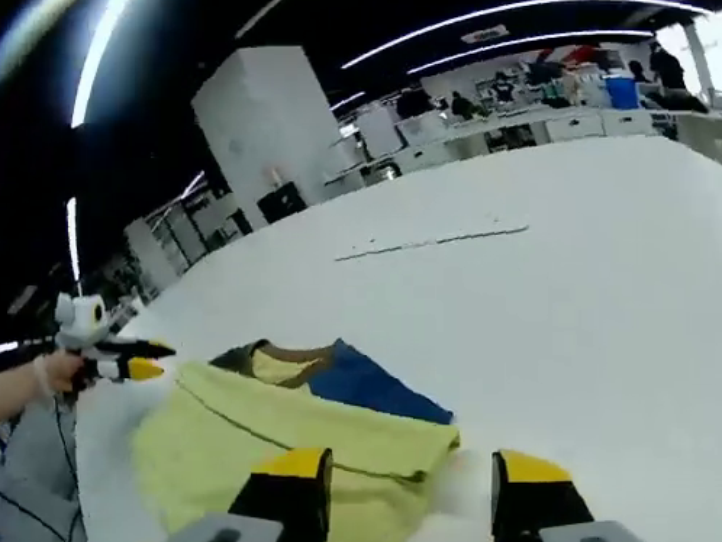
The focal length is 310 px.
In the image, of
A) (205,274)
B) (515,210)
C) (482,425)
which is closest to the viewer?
(482,425)

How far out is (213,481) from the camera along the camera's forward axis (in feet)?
0.567

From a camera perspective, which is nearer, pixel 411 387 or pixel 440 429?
pixel 440 429

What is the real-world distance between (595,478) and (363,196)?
92.6 centimetres

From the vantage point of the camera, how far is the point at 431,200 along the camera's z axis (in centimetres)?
58.3

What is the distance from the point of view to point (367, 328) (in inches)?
11.10

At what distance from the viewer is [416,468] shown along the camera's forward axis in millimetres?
125

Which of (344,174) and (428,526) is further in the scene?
(344,174)

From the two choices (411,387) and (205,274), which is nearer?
(411,387)

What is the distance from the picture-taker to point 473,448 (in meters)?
0.133

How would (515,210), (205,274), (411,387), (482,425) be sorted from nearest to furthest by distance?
1. (482,425)
2. (411,387)
3. (515,210)
4. (205,274)

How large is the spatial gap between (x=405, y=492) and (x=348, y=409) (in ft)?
0.225

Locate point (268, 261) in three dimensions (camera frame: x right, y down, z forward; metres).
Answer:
(-0.225, -0.027, 0.724)

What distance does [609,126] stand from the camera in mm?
1358

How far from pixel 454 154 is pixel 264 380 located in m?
2.341

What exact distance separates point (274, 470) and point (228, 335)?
15.18 inches

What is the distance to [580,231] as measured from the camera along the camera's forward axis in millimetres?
268

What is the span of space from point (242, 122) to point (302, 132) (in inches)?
24.14

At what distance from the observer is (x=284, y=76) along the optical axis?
2.624 meters

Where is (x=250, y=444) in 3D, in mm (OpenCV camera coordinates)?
(-90, 128, 197)

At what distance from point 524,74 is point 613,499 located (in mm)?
5985

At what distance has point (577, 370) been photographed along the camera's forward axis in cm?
14.0

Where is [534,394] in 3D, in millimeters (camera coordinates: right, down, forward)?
(97, 69, 143)
